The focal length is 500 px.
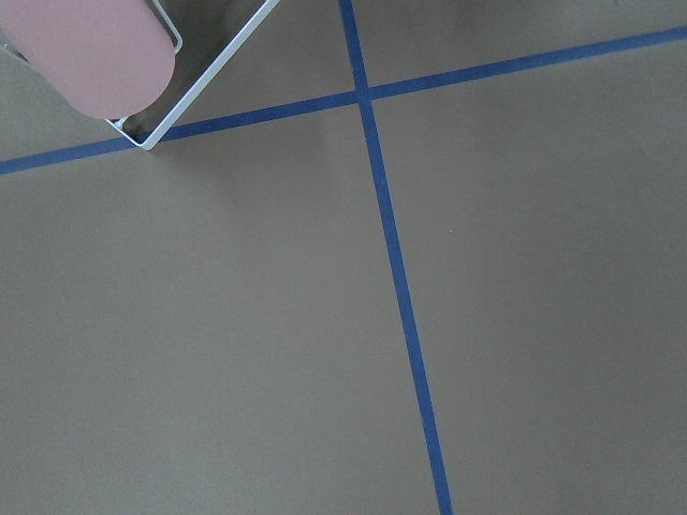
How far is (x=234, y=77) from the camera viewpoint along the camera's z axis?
38.2cm

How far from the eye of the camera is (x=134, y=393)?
0.381 m

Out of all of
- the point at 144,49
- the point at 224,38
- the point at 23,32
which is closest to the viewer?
the point at 23,32

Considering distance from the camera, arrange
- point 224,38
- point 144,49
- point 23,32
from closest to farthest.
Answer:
point 23,32 < point 144,49 < point 224,38

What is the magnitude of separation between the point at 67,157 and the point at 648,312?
46.1cm

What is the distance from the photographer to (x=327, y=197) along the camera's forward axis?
382 millimetres

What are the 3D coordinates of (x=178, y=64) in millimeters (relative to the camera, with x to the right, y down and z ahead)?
(-126, -149, 380)

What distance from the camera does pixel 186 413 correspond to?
381 mm

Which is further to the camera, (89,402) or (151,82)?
(89,402)

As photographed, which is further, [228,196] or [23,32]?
[228,196]

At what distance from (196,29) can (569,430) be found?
418mm

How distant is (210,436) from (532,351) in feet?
0.834

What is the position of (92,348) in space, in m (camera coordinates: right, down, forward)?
(-0.192, 0.067, 0.382)

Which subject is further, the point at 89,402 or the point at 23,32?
the point at 89,402

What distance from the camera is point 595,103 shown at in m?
0.382

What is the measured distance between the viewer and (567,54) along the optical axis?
0.382 m

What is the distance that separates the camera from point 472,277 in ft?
1.252

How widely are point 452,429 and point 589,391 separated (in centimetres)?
10.9

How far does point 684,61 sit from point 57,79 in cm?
43.8

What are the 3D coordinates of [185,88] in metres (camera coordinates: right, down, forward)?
(-0.121, -0.131, 0.379)

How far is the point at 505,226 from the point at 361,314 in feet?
0.423

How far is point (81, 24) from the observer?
0.838 ft

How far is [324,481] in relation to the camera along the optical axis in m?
0.381
